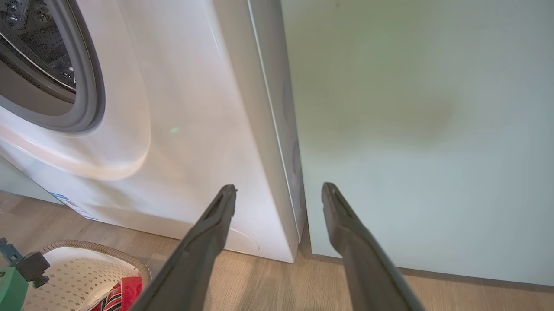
- between the basket at column 87, row 268 and the washing machine at column 181, row 130 which is further from camera
= basket
- What is the distance between the camera and point column 471, row 217 (cm)? Number only.
= 20.0
- need distance the washing machine at column 181, row 130 to point column 95, row 178
In cm, please. Number only.
= 26.7
- Say how far point column 215, row 152 is from the basket at column 87, row 268. In cm, please. Number only.
= 42.1
- Checking: how far is the pale green cabinet panel at column 411, row 130 from my camera right now (cm)? Number only.
= 15.0
- How far do you reckon point column 487, row 156 is from point column 471, row 217 (cm)? Number only.
= 8.5
- In this image, which is closer: point column 95, row 178 or point column 487, row 156?
= point column 487, row 156
- Depth to point column 345, row 135, please. In cm, please. Number only.
= 16.7
